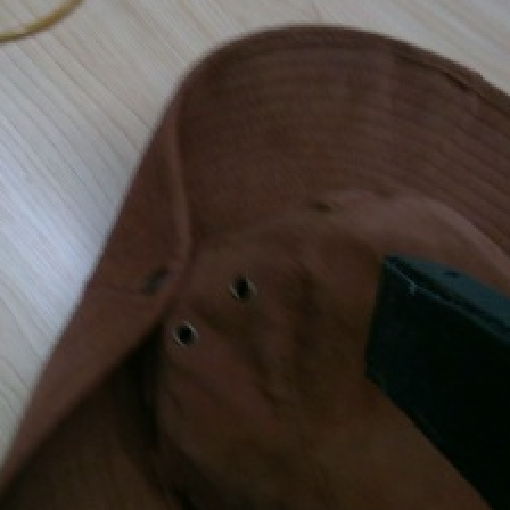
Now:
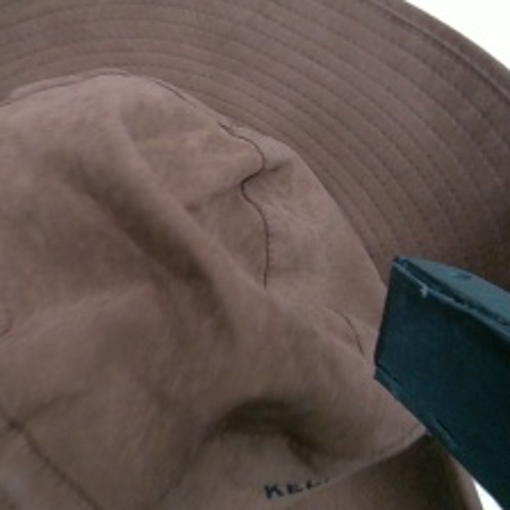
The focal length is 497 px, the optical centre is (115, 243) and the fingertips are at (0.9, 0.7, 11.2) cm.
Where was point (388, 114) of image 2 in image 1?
out of view
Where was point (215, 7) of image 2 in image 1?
[412, 130]
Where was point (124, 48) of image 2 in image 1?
[326, 156]
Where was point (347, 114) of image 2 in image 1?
out of view
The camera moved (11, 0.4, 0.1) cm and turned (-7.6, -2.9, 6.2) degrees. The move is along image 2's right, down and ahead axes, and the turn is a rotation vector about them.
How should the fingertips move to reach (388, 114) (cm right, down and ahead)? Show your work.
Match in image 1: out of view, so can't triangulate
Depth ≈ 23.1 cm
Right of the camera = (x − centre x) × depth ÷ focal length = (388 − 115) × 23.1 ÷ 497 = 12.7 cm
Down from the camera = (y − centre y) × depth ÷ focal length = (114 − 243) × 23.1 ÷ 497 = -6.0 cm
Offset = (right, down, depth) − fingertips = (12.7, -6.0, 23.1) − (0.9, 0.7, 11.2) = (11.8, -6.7, 11.9) cm
Between the fingers? no
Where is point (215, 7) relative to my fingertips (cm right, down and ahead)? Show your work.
Match in image 1: (412, 130)
Lens distortion: small
Without the rotation = (412, 130) rotated by (7.6, 2.9, -6.2) degrees = (443, 17)
Disparity in x = 443 − 215 = 228 px
Pixels from centre = 443 − 115 = 328 px
Depth = (focal length × move right − pixels from centre × move ahead) ÷ disparity = (497 × 11 − 328 × 0.1) ÷ 228 = (5467 − 32.8) ÷ 228 = 5434.2 ÷ 228 = 23.8 cm
Right of the camera = (x − centre x) × depth ÷ focal length = (215 − 115) × 23.8 ÷ 497 = 4.8 cm
Down from the camera = (y − centre y) × depth ÷ focal length = (7 − 243) × 23.8 ÷ 497 = -11.3 cm
Offset = (right, down, depth) − fingertips = (4.8, -11.3, 23.8) − (0.9, 0.7, 11.2) = (3.9, -12.0, 12.6) cm
Between the fingers? no
